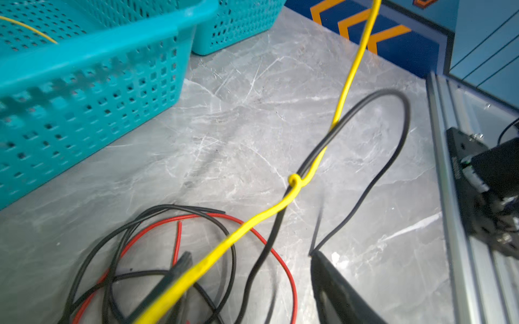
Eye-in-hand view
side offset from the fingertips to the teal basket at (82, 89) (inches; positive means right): -4.1
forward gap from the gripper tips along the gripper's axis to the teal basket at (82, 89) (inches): 2.1
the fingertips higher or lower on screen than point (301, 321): higher
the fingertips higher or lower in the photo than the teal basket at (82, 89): lower
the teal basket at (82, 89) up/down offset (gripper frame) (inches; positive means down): -2.9
